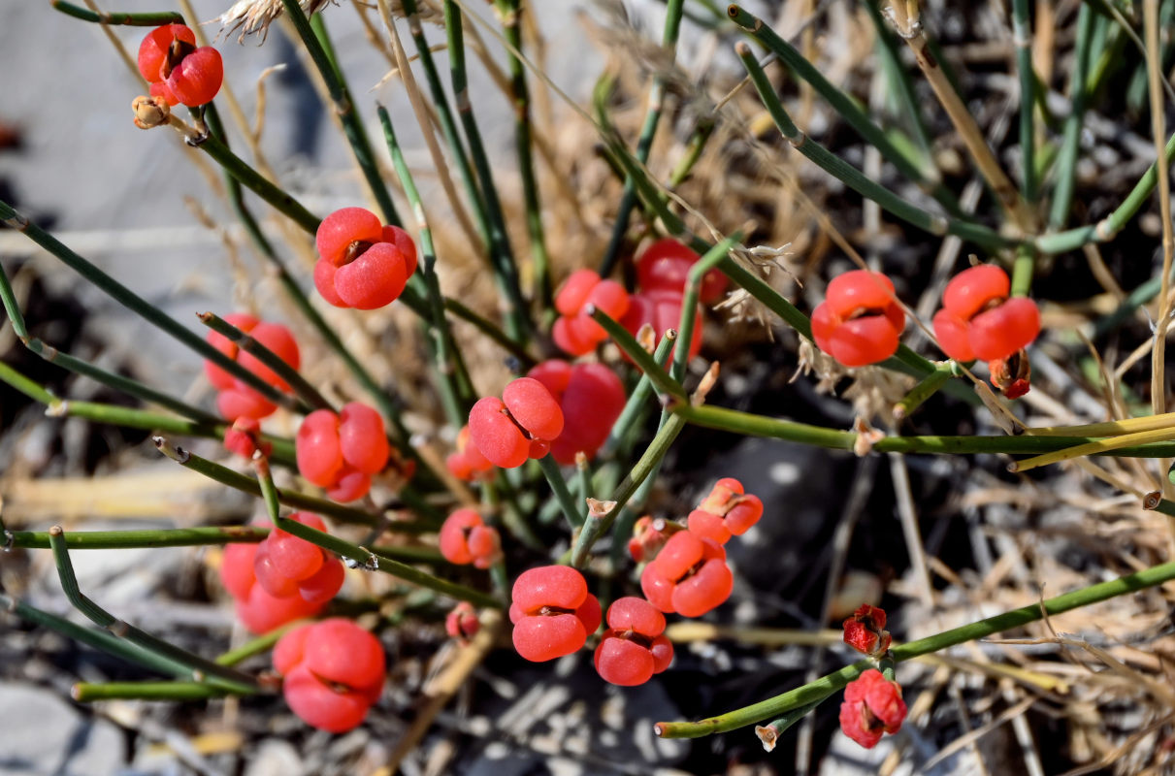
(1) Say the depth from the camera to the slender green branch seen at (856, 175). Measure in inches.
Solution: Around 4.2 in
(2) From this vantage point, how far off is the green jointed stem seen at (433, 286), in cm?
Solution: Around 11.1 cm
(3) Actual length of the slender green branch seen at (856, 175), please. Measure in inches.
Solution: Around 1.0 in
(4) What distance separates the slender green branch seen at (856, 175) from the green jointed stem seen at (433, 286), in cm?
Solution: Around 3.4 cm
